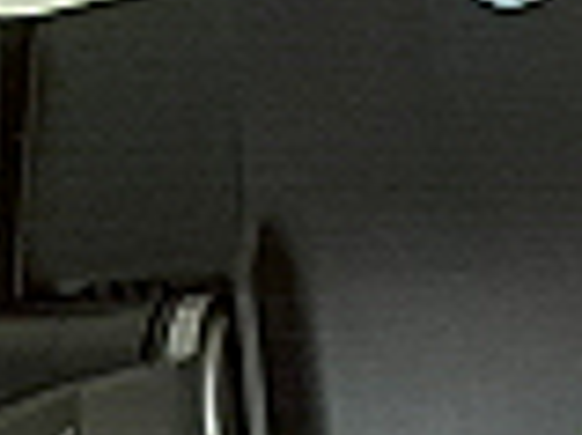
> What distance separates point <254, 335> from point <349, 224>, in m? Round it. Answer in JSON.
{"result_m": 0.09}
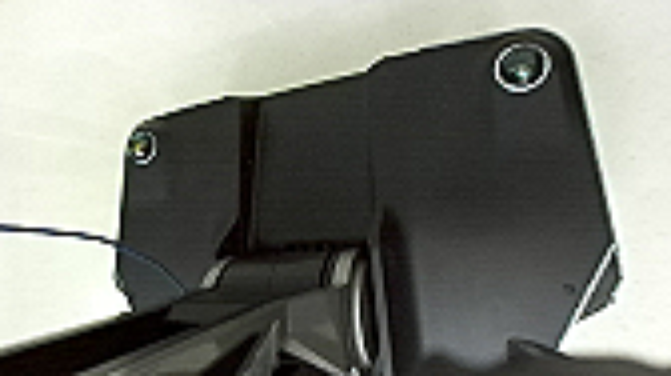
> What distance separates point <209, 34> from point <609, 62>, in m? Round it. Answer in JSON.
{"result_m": 0.84}
